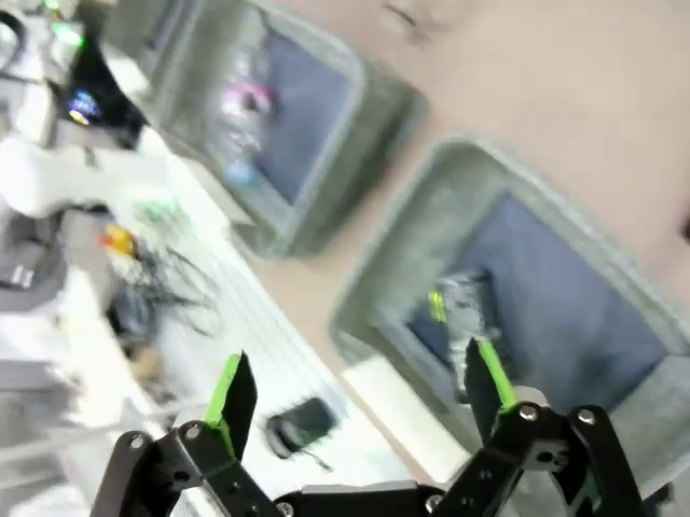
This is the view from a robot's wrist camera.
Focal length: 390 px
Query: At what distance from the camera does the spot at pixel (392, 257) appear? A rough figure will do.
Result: It's 337 mm away.
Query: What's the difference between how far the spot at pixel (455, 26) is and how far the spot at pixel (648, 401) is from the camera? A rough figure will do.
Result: Looks like 87 mm.
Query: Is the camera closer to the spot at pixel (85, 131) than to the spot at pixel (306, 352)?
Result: no
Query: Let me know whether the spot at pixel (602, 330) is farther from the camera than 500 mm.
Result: no
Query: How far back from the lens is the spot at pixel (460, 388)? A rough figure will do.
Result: It's 350 mm away.
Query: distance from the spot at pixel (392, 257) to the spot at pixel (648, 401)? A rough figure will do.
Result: Straight line: 259 mm.
